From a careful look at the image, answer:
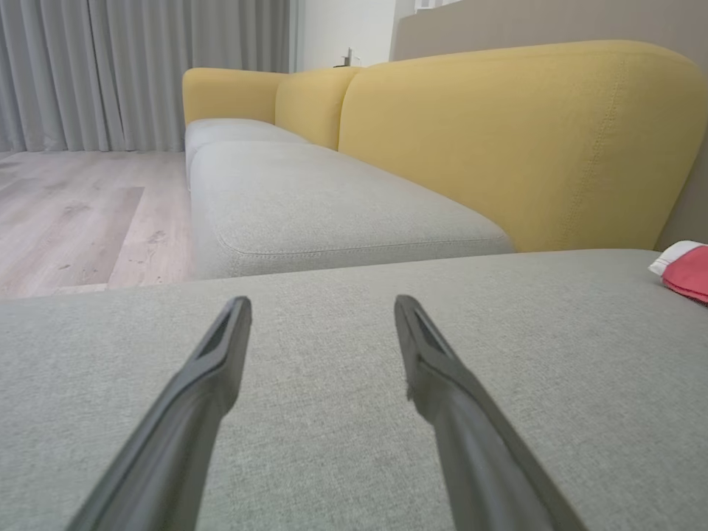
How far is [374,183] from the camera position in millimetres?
828

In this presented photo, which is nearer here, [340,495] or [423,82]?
[340,495]

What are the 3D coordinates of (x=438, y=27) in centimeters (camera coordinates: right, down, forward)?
(32.5, -92.2, 144.2)

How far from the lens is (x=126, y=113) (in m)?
2.970

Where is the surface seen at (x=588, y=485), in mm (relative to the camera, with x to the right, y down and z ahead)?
(110, 103, 169)

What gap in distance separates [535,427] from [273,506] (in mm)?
143

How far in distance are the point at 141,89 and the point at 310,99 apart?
207.0 cm

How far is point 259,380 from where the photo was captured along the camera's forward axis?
0.669 feet

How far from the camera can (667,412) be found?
0.219 metres

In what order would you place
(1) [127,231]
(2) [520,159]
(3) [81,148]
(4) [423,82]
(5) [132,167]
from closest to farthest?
1. (2) [520,159]
2. (4) [423,82]
3. (1) [127,231]
4. (5) [132,167]
5. (3) [81,148]

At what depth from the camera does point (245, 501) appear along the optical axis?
0.462 ft

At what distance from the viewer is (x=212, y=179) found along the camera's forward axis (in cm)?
85.0

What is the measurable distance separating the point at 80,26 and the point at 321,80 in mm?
2388

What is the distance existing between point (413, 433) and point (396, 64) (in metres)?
1.316

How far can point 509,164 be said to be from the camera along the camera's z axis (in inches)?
30.27

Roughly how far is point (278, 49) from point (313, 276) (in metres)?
3.615

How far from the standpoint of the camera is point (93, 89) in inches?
110.43

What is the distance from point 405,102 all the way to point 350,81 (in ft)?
1.762

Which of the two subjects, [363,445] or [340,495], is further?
[363,445]

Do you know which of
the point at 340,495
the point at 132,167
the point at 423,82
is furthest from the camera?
the point at 132,167

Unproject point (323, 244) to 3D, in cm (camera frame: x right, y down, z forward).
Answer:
(-4.6, -3.1, 54.0)

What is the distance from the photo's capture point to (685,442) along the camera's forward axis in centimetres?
19.9
